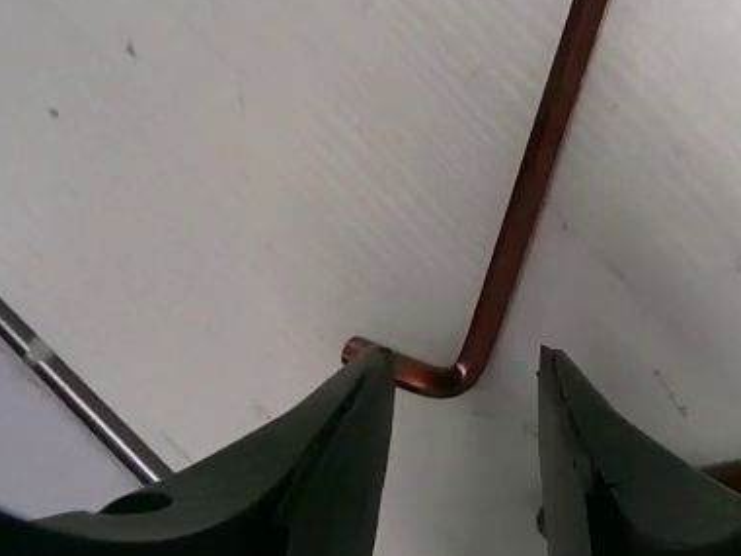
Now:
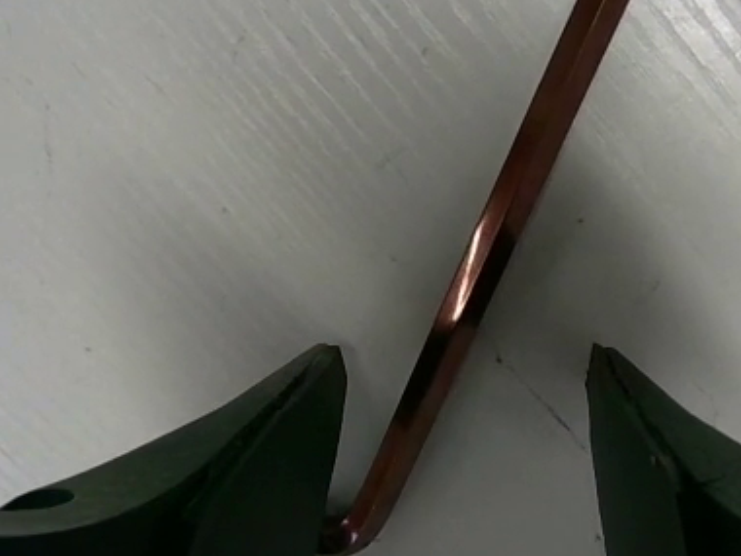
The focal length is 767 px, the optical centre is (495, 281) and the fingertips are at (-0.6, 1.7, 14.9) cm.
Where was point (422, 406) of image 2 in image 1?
[507, 266]
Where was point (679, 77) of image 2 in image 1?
out of view
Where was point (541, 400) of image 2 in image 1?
[601, 257]
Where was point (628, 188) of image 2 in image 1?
[648, 78]
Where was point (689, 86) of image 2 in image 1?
out of view
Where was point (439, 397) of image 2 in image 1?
[517, 262]
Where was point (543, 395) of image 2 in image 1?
[603, 251]
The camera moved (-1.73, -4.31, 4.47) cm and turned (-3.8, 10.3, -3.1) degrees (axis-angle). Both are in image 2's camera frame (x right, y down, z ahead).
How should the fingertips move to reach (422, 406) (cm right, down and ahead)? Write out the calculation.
Same point in image 1: (507, 266)
Lens distortion: small
Corrected for the turn = (507, 266) rotated by (3.8, -10.3, 3.1) degrees = (370, 211)
Disparity in y = 211 − 406 = -195 px
Pixels from centre = 211 − 281 = -70 px
Depth = (focal length × move down − pixels from centre × move ahead) ÷ disparity = (767 × (-4.31) − (-70) × 4.47) ÷ (-195) = (-3305.77 − (-312.9)) ÷ (-195) = -2992.87 ÷ (-195) = 15.3 cm
Right of the camera = (x − centre x) × depth ÷ focal length = (422 − 495) × 15.3 ÷ 767 = -1.5 cm
Down from the camera = (y − centre y) × depth ÷ focal length = (406 − 281) × 15.3 ÷ 767 = 2.5 cm
From the fingertips = (right, down, depth) − fingertips = (-1.5, 2.5, 15.3) − (-0.6, 1.7, 14.9) = (-0.9, 0.8, 0.4) cm
Between the fingers? yes
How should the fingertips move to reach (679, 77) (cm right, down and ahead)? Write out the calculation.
Same point in image 1: out of view, so can't triangulate
Estimated depth ≈ 13.1 cm
Right of the camera = (x − centre x) × depth ÷ focal length = (679 − 495) × 13.1 ÷ 767 = 3.1 cm
Down from the camera = (y − centre y) × depth ÷ focal length = (77 − 281) × 13.1 ÷ 767 = -3.5 cm
From the fingertips = (right, down, depth) − fingertips = (3.1, -3.5, 13.1) − (-0.6, 1.7, 14.9) = (3.7, -5.2, -1.8) cm
Between the fingers? no
